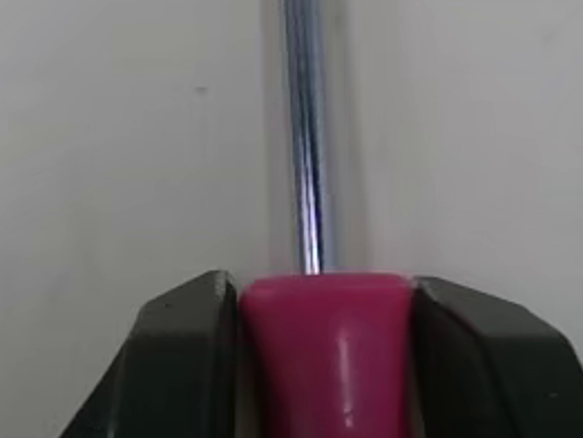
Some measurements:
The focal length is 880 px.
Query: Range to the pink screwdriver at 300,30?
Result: roughly 109 millimeters
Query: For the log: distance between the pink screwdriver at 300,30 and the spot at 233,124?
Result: roughly 14 millimeters
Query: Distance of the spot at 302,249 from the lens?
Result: roughly 102 millimeters
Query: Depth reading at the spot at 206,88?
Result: roughly 112 millimeters
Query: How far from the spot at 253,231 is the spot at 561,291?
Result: roughly 38 millimeters
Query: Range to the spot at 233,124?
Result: roughly 111 millimeters
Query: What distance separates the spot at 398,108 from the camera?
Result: roughly 112 millimeters
